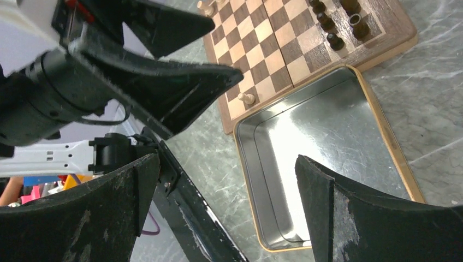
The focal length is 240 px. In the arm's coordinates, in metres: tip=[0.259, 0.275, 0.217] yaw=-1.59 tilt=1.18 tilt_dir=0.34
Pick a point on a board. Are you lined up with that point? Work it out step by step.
Board: at (306, 52)
Spot straight below the gripper: (336, 166)
Offset right in the image ≈ -0.020 m
Offset up in the image ≈ 0.154 m
Image right, in the arm's axes = (cos(yaw), sin(yaw)) = (cos(-1.59), sin(-1.59)) = (-0.019, -1.000)
Image up, in the arm's axes = (-sin(yaw), cos(yaw)) = (1.000, -0.019)
Move = offset right * image right + offset up * image up = -0.020 * (-0.019, -1.000) + 0.154 * (1.000, -0.019) = (0.154, 0.017) m
New position = tip + move = (0.259, 0.275) + (0.154, 0.017) = (0.413, 0.292) m
Distance to move = sqrt(0.154^2 + 0.017^2) = 0.155 m
Lined up (within 0.02 m)? 0.155 >= 0.02, so no
